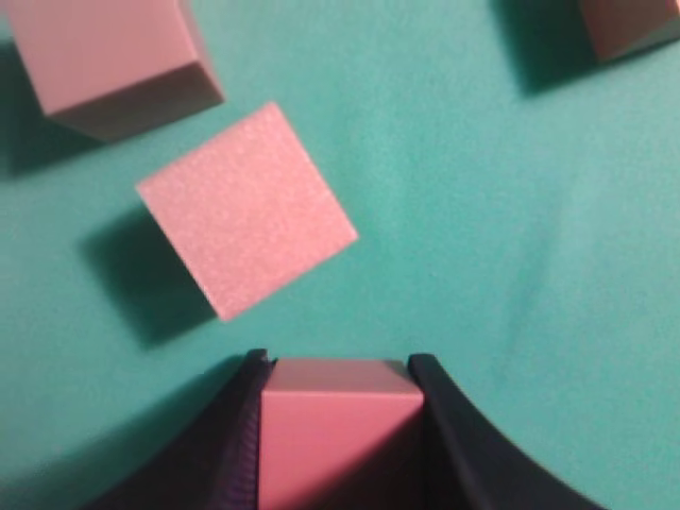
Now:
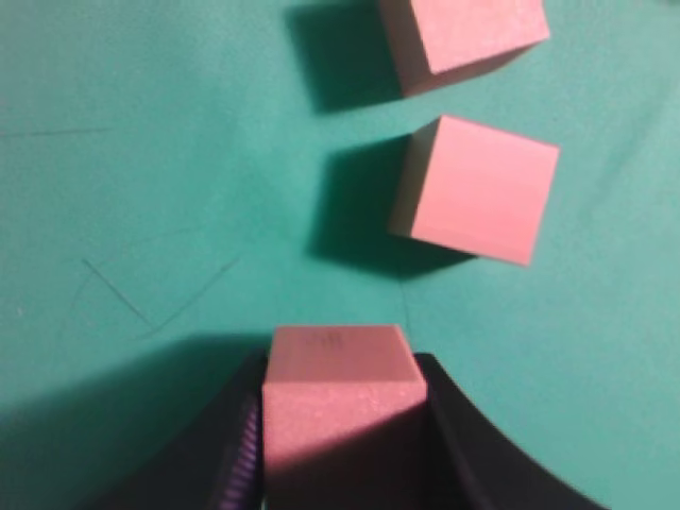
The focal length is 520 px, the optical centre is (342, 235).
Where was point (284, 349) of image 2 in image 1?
moved
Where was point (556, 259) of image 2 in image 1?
hidden
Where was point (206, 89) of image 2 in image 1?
[7, 358]
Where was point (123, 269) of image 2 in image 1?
out of view
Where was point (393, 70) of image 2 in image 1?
hidden
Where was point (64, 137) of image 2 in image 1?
out of view
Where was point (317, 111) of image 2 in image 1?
[144, 344]
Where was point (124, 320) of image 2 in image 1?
out of view
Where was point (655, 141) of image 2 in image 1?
[561, 266]
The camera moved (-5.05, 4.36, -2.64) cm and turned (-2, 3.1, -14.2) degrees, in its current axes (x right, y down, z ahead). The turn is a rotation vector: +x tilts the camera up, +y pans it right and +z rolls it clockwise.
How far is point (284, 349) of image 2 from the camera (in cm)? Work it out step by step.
Match in image 1: it moved, so can't triangulate
Depth by eye: about 11.3 cm
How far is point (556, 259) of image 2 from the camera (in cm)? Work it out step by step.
Match in image 1: hidden, so can't triangulate
Depth by eye: about 15.8 cm
